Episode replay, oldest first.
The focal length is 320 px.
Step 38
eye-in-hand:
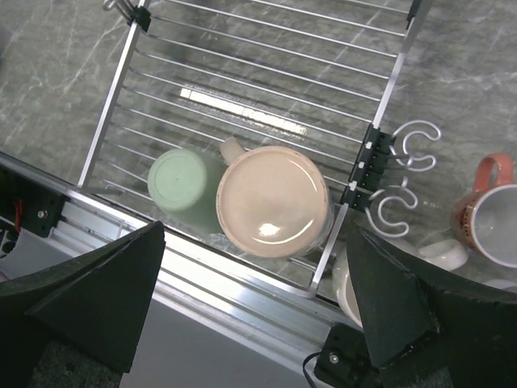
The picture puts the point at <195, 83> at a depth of 421 mm.
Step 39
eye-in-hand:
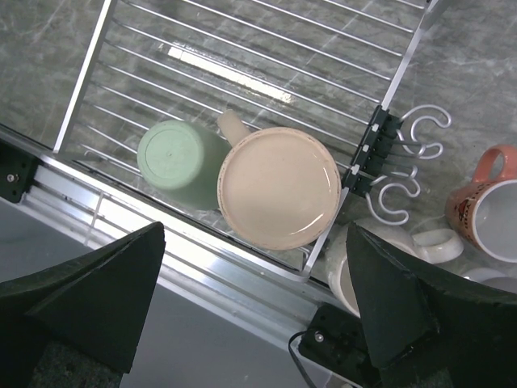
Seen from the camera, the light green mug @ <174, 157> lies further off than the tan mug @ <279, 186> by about 42 mm.
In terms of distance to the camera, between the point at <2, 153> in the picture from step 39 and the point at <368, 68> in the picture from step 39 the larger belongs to the point at <2, 153> in the picture from step 39.
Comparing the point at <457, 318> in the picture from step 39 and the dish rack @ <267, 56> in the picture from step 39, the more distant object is the dish rack @ <267, 56> in the picture from step 39.
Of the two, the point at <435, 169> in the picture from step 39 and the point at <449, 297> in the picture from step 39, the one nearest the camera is the point at <449, 297> in the picture from step 39.
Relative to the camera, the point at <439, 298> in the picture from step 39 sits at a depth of 69 mm.
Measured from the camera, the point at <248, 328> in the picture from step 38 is 396 mm away.
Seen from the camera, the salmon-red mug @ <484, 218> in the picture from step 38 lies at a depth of 339 mm.
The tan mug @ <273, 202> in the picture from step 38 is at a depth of 208 mm.
